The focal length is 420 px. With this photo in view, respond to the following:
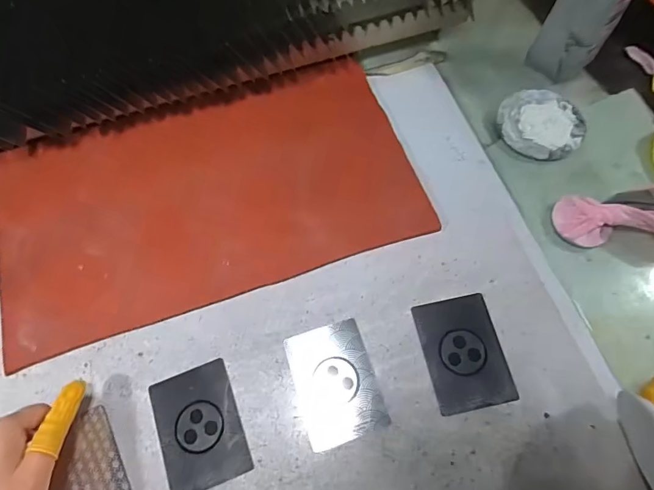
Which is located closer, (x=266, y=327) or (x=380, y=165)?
(x=266, y=327)

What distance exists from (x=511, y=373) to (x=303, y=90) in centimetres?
33.2

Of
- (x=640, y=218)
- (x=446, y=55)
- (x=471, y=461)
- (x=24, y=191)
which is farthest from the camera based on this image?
(x=446, y=55)

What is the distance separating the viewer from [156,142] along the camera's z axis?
0.419m

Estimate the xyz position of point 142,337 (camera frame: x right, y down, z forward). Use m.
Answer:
(-0.156, 0.078, 0.354)

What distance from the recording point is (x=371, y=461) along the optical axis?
0.311m

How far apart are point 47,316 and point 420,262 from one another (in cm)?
32.5

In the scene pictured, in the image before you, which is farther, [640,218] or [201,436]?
[640,218]

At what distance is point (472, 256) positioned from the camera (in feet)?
1.214

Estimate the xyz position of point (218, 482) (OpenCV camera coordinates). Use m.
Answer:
(-0.080, 0.175, 0.309)

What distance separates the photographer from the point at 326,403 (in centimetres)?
32.6

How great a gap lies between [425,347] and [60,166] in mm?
387

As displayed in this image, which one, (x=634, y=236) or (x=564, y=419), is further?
(x=634, y=236)

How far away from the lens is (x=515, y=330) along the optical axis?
34.5 centimetres

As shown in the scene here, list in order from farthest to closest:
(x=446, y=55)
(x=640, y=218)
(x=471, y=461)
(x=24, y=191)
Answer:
1. (x=446, y=55)
2. (x=24, y=191)
3. (x=640, y=218)
4. (x=471, y=461)

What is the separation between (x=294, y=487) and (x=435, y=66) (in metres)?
0.431

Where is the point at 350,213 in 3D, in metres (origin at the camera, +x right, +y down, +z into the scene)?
(0.022, -0.030, 0.386)

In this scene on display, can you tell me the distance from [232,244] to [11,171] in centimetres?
24.3

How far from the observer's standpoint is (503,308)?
1.155 ft

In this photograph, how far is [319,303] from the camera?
359 mm

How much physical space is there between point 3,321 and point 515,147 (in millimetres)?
495

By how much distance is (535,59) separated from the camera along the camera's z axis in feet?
1.463

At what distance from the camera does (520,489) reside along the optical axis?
11.84 inches
